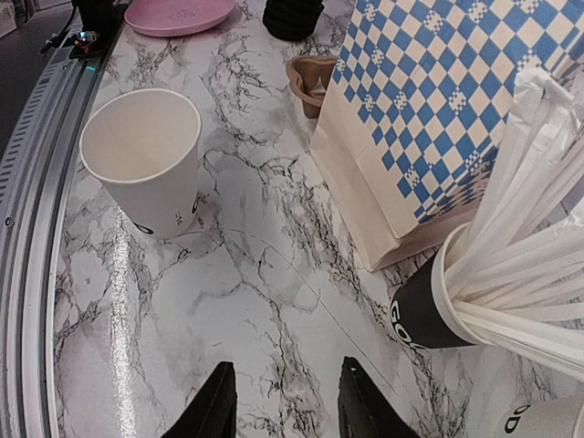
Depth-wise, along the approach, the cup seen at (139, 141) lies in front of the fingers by 7 in.
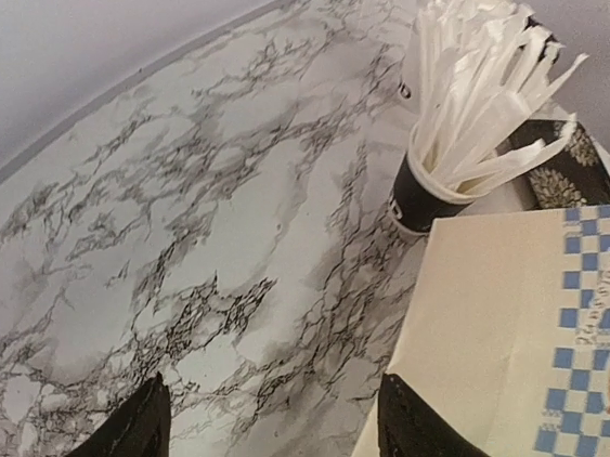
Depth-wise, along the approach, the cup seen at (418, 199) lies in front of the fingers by 9 in.
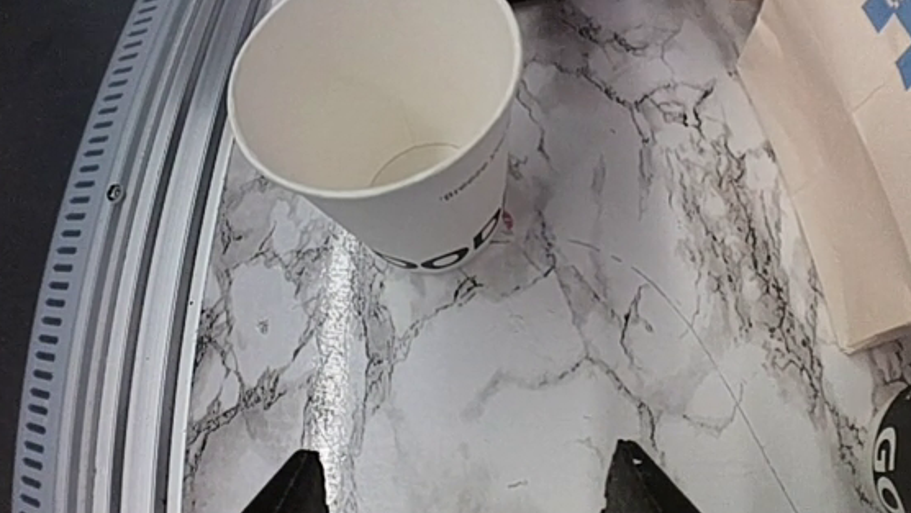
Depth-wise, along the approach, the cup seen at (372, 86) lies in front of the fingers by 6 in.
